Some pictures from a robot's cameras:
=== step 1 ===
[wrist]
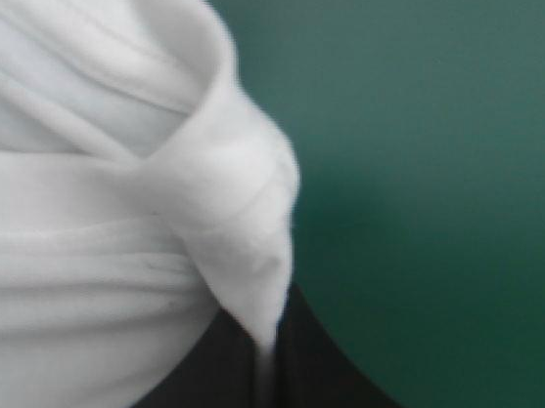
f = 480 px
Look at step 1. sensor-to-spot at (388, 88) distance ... 12 centimetres
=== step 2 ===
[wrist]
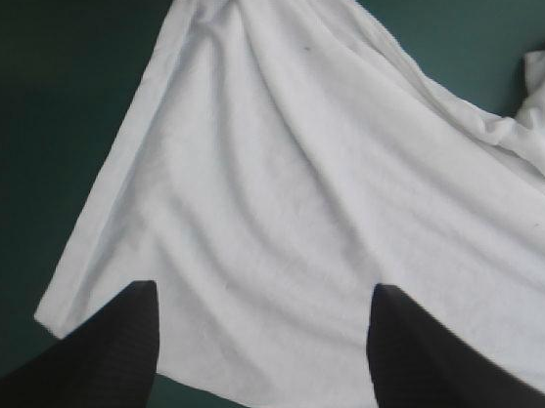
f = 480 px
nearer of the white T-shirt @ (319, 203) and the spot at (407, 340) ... the spot at (407, 340)
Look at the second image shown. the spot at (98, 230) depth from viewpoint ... 34 centimetres
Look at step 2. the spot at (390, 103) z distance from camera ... 38 centimetres
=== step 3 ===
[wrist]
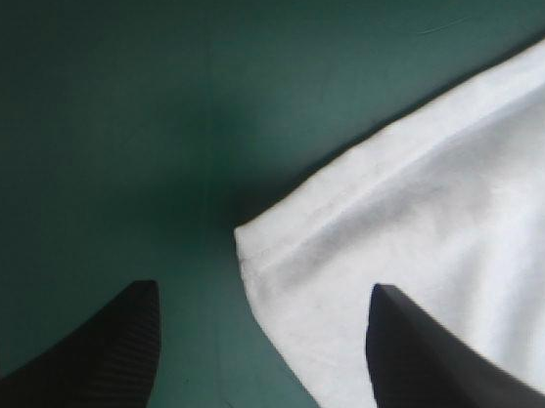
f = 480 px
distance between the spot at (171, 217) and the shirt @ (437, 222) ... 10 centimetres
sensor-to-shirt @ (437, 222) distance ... 19 centimetres
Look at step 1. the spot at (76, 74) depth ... 11 centimetres
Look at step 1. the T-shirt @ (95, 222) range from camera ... 12 centimetres
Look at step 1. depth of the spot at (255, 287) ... 11 centimetres
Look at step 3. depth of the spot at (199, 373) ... 19 centimetres
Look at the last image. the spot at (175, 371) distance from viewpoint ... 19 centimetres
